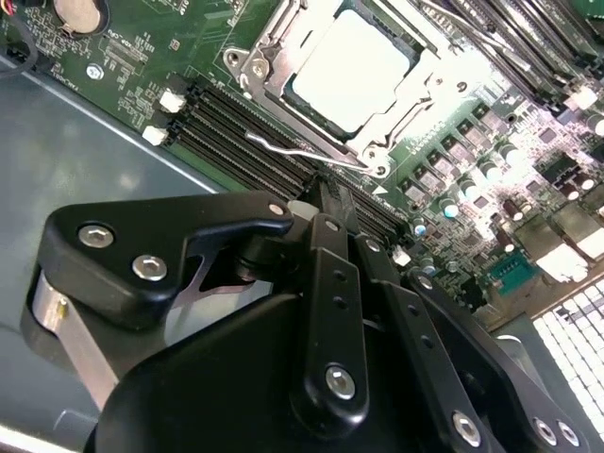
### Quick one: depth of the surface at (509, 230)?
22.2 cm

### Checking: how far is the surface at (501, 194) from my camera right now?
21.0 cm

### depth from camera for the surface at (171, 112)
17.9 cm

### Quick one: the surface at (461, 324) nearer the lens than the surface at (49, 109)? Reply YES or NO.
YES

### If you stretched a string from the surface at (49, 109) straight to the surface at (501, 194), how long would it be?
24.1 cm

### Checking: how far is the surface at (137, 91) from the surface at (171, 112)?
2.7 cm

